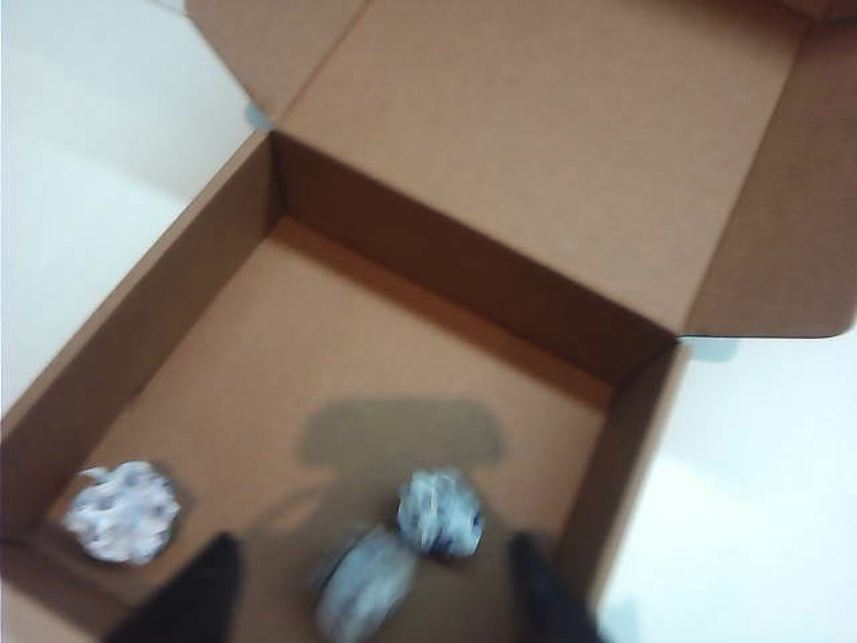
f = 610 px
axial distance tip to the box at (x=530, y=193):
19.2 centimetres
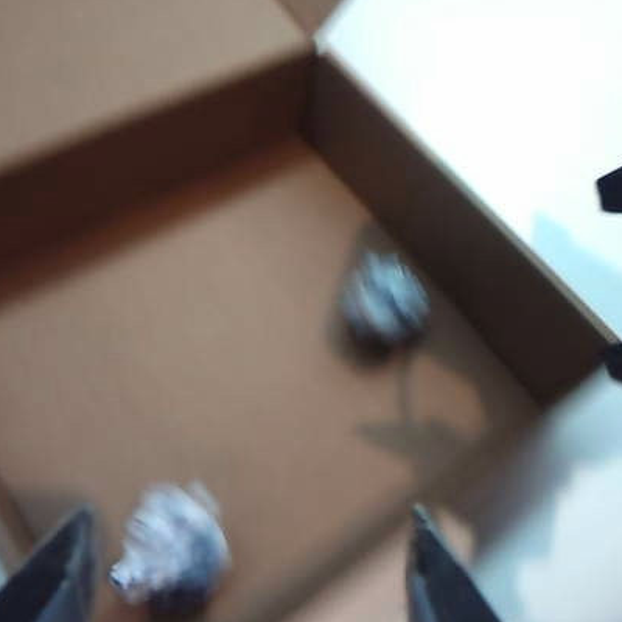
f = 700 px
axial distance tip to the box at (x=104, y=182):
21.0 centimetres
